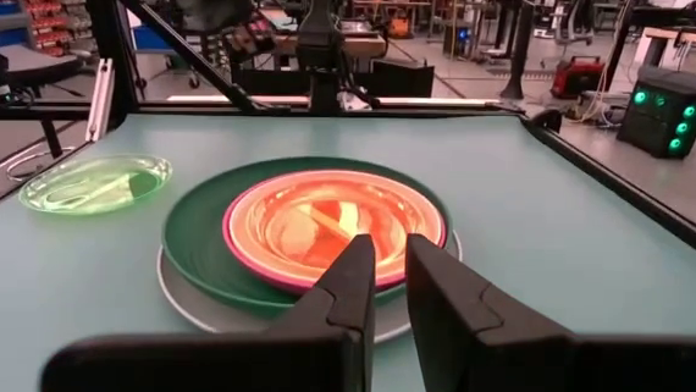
* **the pale plate at (172, 298) distance from viewpoint (millimetres):** 294
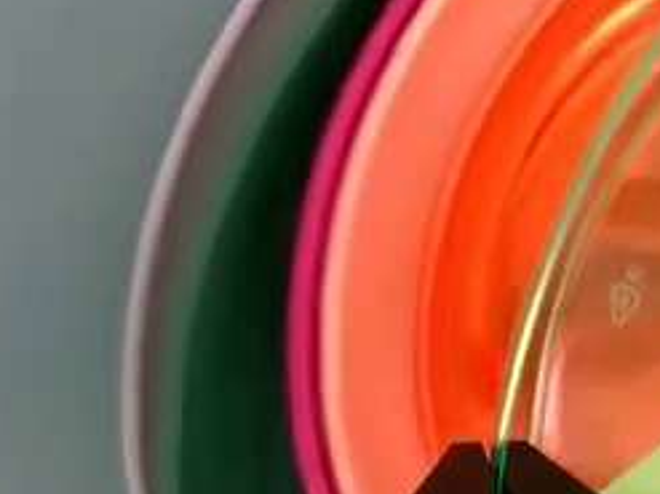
* **the point at (599, 44) distance from viewpoint (millimetres):** 153
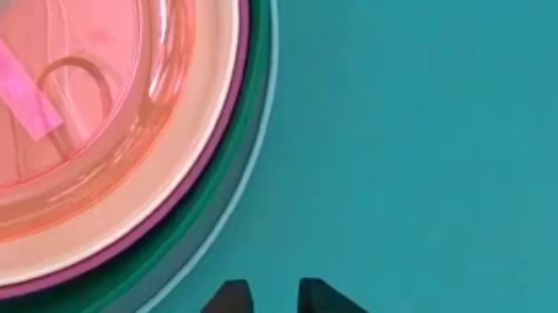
* **the point at (32, 290) distance from viewpoint (millimetres):** 182
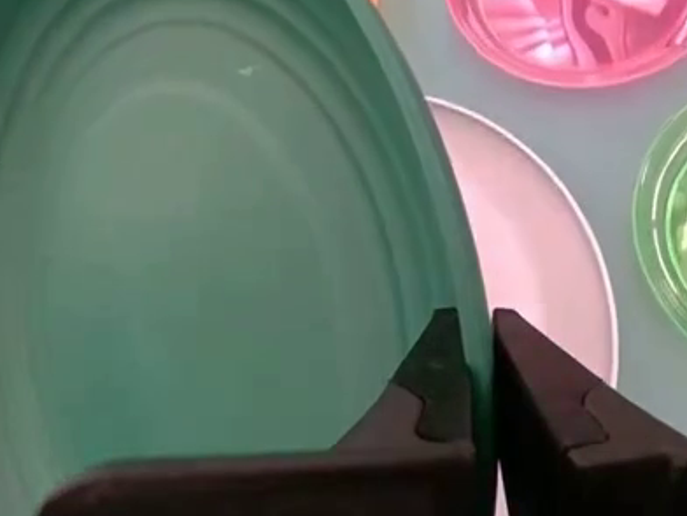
* **the pink plate at (535, 272) distance from viewpoint (millimetres):** 272
